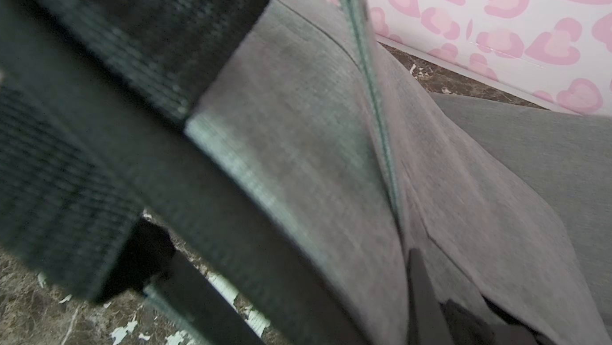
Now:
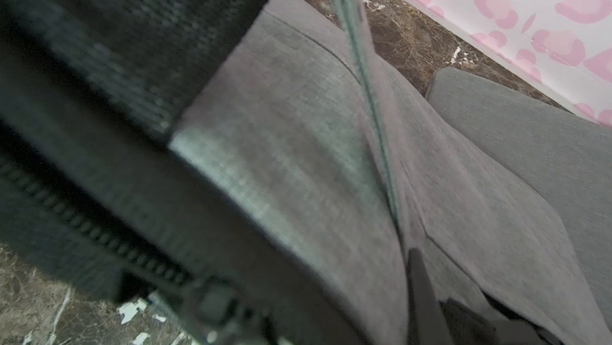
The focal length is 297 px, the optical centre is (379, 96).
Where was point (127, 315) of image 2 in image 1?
[118, 337]
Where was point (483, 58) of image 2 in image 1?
[438, 69]
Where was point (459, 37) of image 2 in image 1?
[415, 56]
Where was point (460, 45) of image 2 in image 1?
[416, 62]
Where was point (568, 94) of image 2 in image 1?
[524, 85]
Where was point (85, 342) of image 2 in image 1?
out of view
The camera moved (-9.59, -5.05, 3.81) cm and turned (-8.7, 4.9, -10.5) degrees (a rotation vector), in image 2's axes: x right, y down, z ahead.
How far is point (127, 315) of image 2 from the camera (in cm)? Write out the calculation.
Same point in image 1: (118, 337)
Lens distortion: small, but non-square pixels can throw off triangulation
Estimated depth: about 25.2 cm
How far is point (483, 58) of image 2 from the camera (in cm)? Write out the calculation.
Same point in image 1: (438, 69)
Lens distortion: small
With the camera's turn undone = (438, 69) rotated by (8.7, -4.9, 10.5) degrees = (421, 33)
Parallax in x = 421 - 483 = -62 px
Pixels from centre = 421 - 379 = 42 px
Depth = (focal length * move right - pixels from centre * move ahead) / parallax = (297 * (-9.59) - 42 * 3.81) / (-62) = (-2848.23 - 160.02) / (-62) = -3008.25 / (-62) = 48.5 cm
